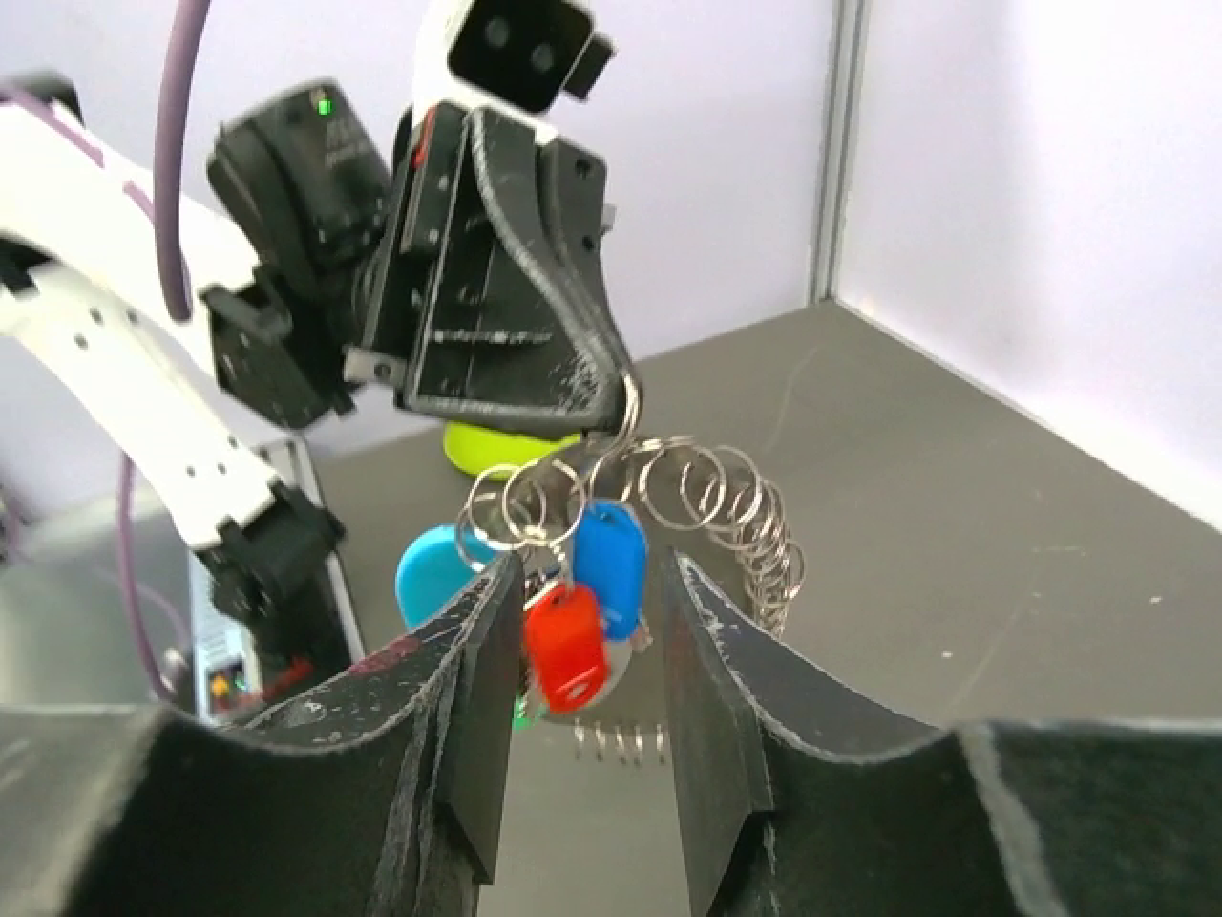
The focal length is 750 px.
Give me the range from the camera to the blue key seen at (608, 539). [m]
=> 0.189
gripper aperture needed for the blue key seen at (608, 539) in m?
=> 0.018
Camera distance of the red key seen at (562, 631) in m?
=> 0.182
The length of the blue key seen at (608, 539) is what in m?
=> 0.035
